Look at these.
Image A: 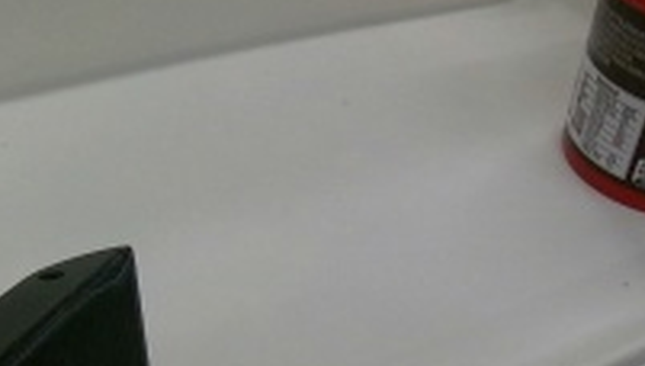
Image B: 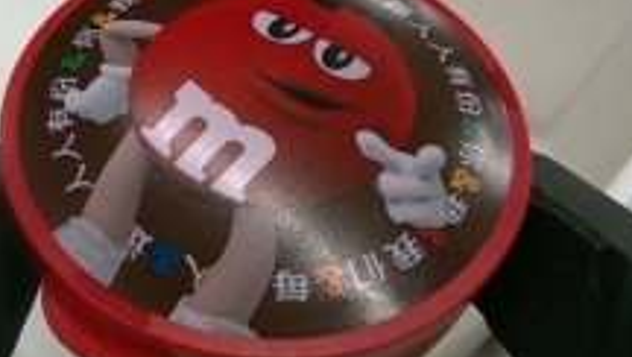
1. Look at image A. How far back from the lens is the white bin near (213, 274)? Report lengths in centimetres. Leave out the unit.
18.9
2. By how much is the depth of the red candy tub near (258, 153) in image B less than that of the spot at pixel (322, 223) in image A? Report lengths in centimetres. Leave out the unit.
12.6
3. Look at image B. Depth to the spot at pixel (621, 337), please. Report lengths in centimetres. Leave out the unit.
7.9
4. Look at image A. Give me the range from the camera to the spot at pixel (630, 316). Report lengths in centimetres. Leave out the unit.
17.2
